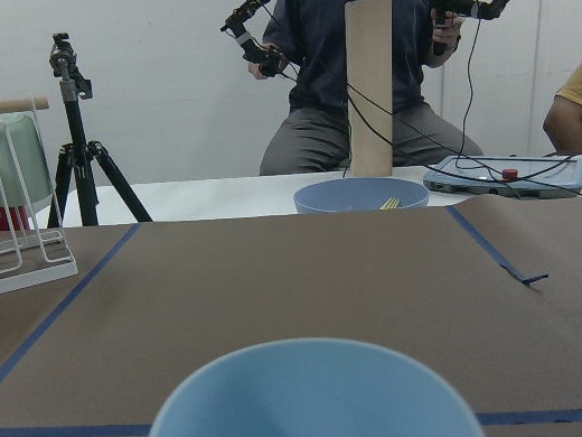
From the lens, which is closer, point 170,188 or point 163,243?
point 163,243

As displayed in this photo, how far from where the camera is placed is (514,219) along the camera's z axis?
1.989ft

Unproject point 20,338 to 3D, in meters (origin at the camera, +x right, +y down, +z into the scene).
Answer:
(-0.217, 0.096, 0.407)

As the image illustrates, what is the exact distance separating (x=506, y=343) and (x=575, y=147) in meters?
1.37

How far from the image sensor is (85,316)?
43.9 centimetres

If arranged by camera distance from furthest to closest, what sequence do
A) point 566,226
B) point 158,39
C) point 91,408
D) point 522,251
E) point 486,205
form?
point 158,39 > point 486,205 > point 566,226 > point 522,251 > point 91,408

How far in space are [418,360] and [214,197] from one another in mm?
883

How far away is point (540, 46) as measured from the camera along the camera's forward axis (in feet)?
8.03

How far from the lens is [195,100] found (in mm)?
2449

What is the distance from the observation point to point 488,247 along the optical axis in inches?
20.87

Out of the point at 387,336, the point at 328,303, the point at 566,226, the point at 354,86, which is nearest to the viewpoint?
the point at 387,336

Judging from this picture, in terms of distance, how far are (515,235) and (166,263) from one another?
36.9cm

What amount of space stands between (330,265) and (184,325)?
164mm

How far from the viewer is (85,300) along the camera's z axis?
468 millimetres

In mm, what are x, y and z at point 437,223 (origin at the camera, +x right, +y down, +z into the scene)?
(168, 6, 607)

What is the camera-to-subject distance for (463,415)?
178 mm

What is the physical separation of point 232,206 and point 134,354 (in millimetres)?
736

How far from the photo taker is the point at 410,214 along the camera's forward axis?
64.5 centimetres

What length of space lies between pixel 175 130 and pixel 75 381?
224.2 centimetres

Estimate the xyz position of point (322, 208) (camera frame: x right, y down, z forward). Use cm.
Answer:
(5.0, -1.5, 82.2)

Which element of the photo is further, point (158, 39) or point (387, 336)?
point (158, 39)

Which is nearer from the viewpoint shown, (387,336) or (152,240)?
(387,336)

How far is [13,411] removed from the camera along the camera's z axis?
31.9 centimetres
